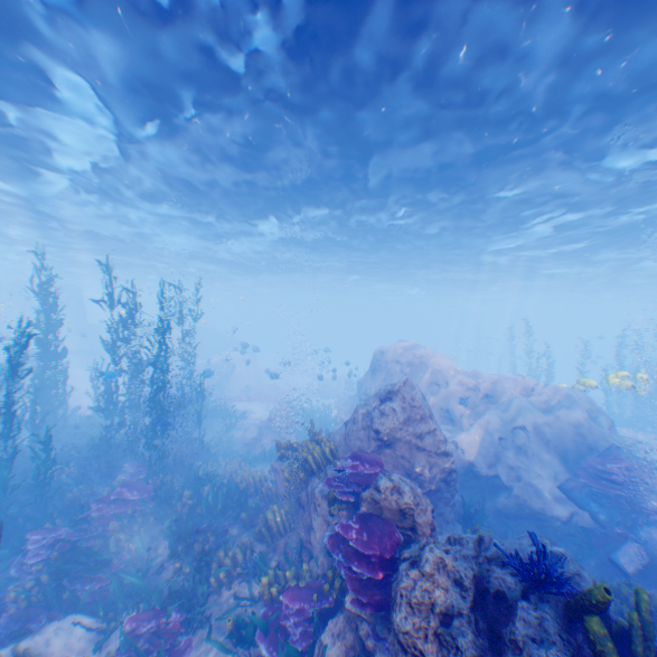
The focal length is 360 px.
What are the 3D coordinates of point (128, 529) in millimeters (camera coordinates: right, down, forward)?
(-5311, 5347, 9450)

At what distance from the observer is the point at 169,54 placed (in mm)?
8991

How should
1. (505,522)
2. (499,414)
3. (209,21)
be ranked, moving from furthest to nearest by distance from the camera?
(499,414) > (505,522) > (209,21)

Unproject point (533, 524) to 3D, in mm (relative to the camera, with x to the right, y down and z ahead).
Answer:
(6669, 6379, 11572)

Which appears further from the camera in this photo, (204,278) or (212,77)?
(204,278)

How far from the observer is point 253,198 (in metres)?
18.3

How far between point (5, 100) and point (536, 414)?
20736 millimetres

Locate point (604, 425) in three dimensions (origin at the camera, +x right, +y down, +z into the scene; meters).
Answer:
(10.92, 3.85, 14.08)

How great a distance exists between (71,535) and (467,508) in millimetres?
10379

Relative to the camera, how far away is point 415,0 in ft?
24.1

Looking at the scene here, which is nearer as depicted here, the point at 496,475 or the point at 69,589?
the point at 69,589

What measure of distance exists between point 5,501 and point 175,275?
123 feet

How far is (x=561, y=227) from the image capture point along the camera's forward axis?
69.0 ft

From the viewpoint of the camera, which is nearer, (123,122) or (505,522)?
(505,522)

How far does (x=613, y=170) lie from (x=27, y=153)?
23207 millimetres

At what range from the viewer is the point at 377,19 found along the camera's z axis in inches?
307

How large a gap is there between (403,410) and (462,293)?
4636 cm

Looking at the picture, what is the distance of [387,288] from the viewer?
48706mm

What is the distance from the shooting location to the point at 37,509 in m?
9.85

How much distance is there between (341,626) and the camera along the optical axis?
5.49m

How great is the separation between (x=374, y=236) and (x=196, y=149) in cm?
1345

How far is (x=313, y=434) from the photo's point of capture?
1129 centimetres

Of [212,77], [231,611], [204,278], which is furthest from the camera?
[204,278]
